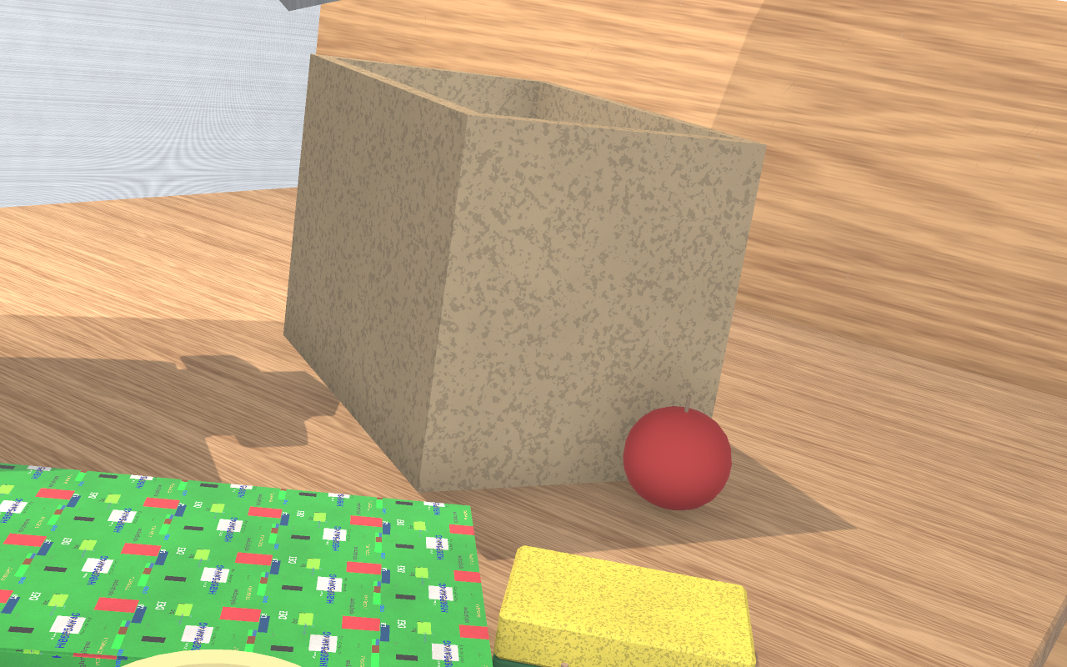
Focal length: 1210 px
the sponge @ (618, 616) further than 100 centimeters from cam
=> no
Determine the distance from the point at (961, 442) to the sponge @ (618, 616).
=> 51.4 centimeters
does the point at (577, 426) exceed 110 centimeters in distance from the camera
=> no
